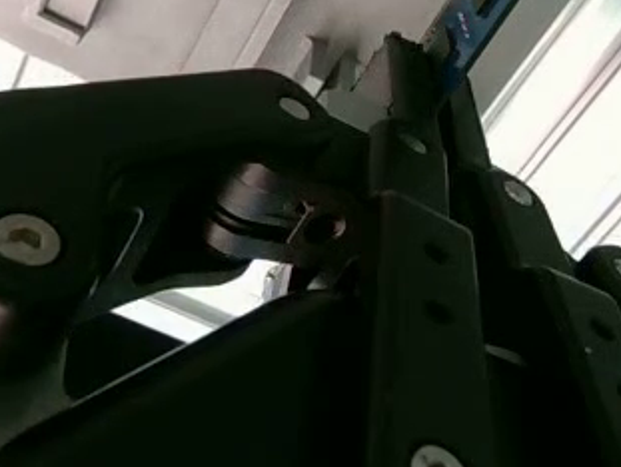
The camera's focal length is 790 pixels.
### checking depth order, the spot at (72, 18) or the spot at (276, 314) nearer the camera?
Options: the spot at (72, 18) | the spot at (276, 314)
the spot at (276, 314)

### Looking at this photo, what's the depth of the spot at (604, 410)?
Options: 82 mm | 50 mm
82 mm

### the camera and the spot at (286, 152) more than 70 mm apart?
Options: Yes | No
Yes

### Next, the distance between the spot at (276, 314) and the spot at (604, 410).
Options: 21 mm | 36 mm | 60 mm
36 mm

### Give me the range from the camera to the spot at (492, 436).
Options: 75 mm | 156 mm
75 mm

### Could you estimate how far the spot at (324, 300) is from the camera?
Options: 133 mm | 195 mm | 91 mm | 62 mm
91 mm

